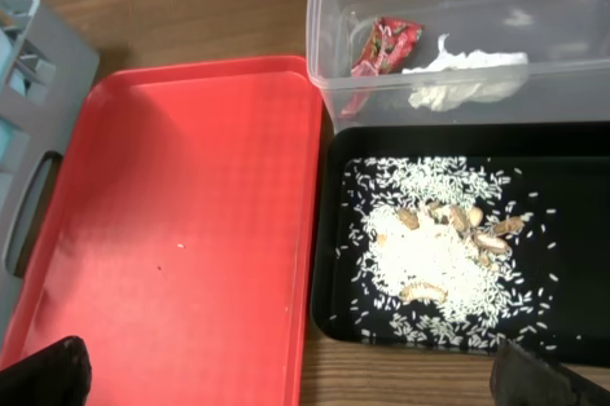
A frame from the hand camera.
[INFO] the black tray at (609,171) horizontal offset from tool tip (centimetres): 26.5 right
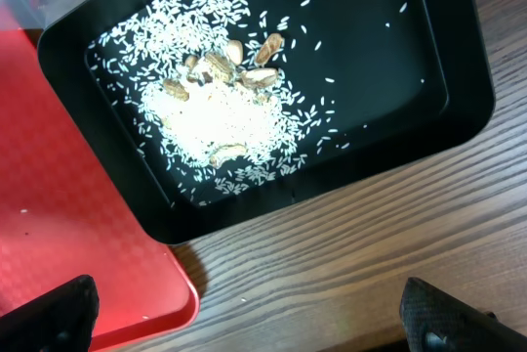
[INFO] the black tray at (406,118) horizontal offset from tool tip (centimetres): 12.0 right
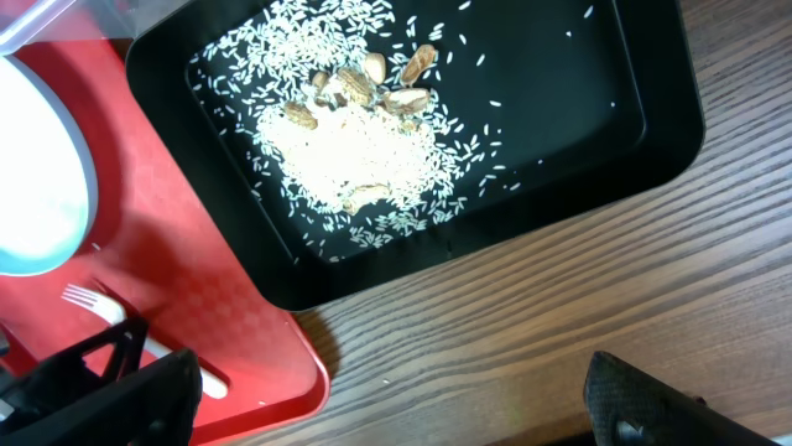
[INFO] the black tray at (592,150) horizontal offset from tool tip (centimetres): 12.0 right
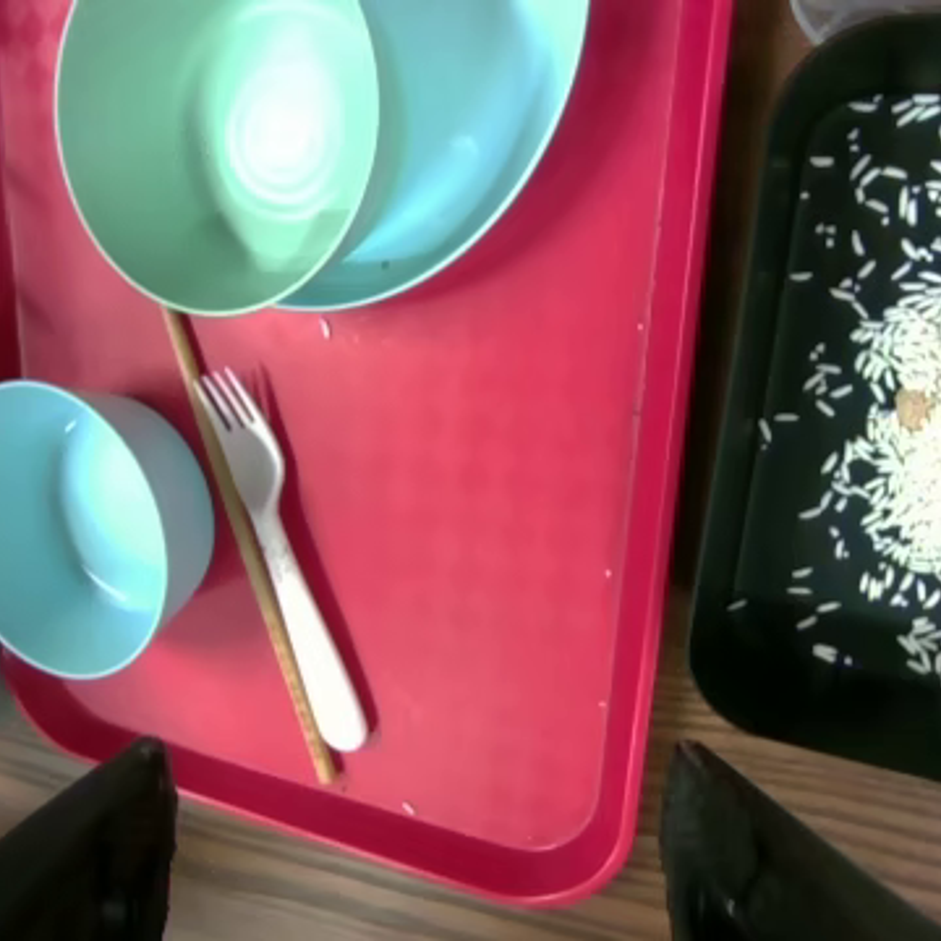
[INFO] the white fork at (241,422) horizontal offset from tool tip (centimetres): 6.9 left
